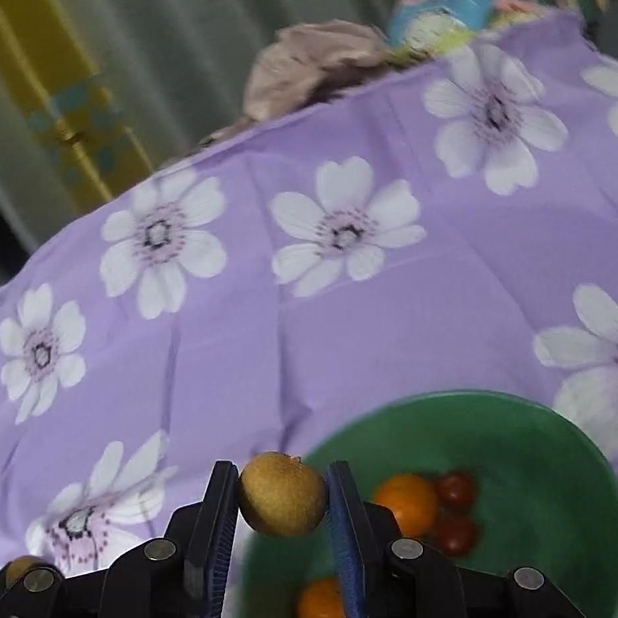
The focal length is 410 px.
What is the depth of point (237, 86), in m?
0.824
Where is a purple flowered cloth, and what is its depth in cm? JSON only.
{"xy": [508, 216], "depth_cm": 45.7}
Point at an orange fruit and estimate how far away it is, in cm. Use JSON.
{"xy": [408, 494], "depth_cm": 23.0}
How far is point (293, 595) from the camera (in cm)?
21.4
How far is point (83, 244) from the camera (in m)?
0.612
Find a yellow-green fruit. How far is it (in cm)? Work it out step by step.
Location: (283, 494)
Edges: (280, 536), (286, 455)
Size in the image = √((286 − 280)² + (536 − 455)²) = 81 px
Actual size ≈ 2.3 cm
Depth = focal length × actual size ÷ size in the image = 410 × 2.3 ÷ 81 = 11.6 cm
